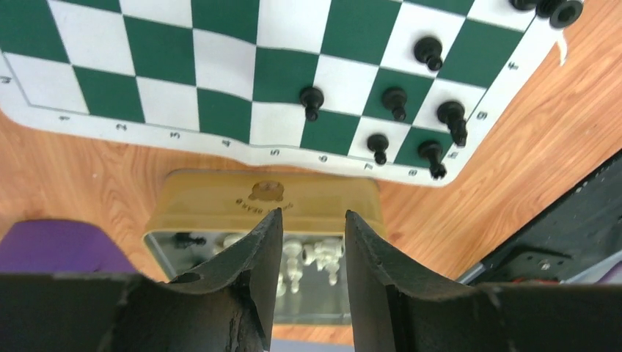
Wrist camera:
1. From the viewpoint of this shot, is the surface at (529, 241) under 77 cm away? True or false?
True
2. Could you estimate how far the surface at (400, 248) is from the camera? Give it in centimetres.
34
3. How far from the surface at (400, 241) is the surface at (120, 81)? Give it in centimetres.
28
